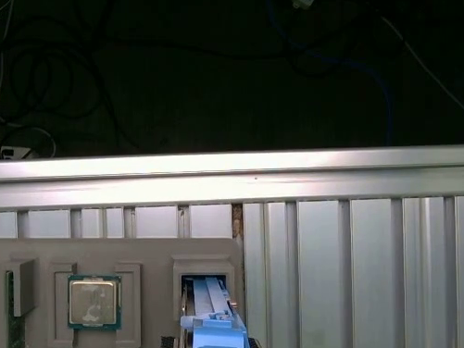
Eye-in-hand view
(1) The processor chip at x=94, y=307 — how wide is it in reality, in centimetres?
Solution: 3.4 cm
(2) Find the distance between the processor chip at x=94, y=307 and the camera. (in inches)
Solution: 9.9 in
